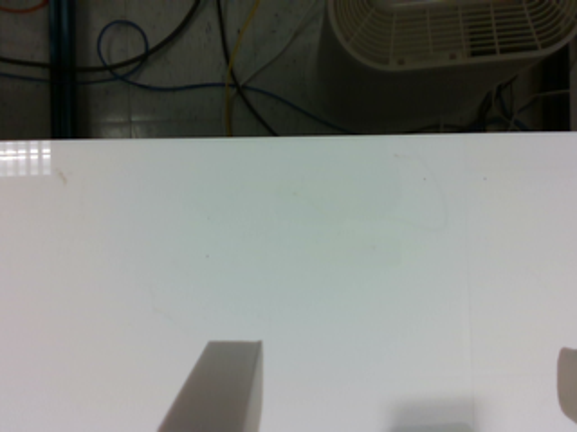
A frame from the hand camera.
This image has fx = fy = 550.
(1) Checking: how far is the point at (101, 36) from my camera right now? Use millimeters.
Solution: About 1260 millimeters.
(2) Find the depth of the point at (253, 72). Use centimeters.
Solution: It's roughly 126.5 centimeters from the lens.
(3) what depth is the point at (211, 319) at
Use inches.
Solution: 13.5 inches, roughly.
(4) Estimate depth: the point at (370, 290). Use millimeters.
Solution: 343 millimeters.
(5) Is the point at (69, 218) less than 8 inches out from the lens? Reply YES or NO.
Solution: NO
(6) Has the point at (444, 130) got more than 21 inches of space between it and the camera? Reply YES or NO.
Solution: YES
